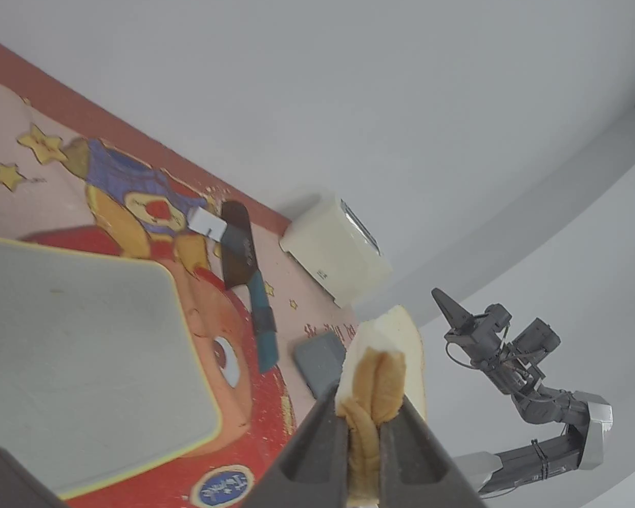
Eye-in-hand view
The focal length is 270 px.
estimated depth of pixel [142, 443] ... 167 millimetres
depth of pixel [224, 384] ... 271 millimetres
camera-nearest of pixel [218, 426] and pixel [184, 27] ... Pixel [218, 426]
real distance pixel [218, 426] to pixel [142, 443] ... 81 millimetres
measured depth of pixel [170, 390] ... 216 millimetres
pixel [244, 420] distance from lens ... 261 millimetres
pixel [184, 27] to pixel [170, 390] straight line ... 457 millimetres
